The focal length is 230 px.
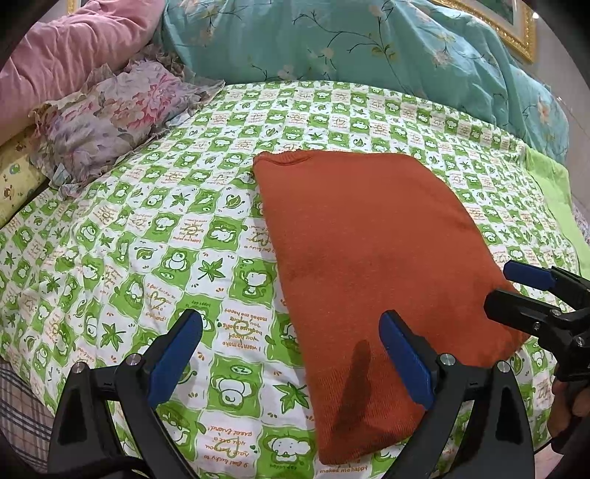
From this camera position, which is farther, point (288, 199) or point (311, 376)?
point (288, 199)

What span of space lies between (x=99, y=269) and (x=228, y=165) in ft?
0.742

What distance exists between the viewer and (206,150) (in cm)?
34.0

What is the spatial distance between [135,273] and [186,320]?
0.140m

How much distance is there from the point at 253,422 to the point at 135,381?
0.106m

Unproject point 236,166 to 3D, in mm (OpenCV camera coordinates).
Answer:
(-79, -117, 308)

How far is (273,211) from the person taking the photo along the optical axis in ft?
0.695

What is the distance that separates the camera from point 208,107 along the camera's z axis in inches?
16.58

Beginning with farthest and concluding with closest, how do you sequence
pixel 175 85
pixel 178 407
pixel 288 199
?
pixel 175 85 > pixel 288 199 > pixel 178 407

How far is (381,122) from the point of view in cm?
38.0

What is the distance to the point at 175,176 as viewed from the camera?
0.298 metres

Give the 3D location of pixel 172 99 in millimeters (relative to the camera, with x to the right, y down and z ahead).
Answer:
(-263, -329, 377)

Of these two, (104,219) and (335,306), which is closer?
(335,306)

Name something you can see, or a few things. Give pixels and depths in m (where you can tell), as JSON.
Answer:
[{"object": "teal flowered duvet", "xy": [369, 55]}, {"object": "pink quilt", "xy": [66, 52]}, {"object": "rust-orange knit garment", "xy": [369, 258], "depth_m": 0.173}, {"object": "floral ruffled pillow", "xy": [111, 122]}, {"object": "green-and-white checked bedsheet", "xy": [148, 228], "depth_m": 0.233}]

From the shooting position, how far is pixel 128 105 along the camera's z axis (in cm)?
30.4

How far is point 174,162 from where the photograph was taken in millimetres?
319

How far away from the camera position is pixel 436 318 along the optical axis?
13.9 cm

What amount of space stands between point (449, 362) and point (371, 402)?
7.6 cm
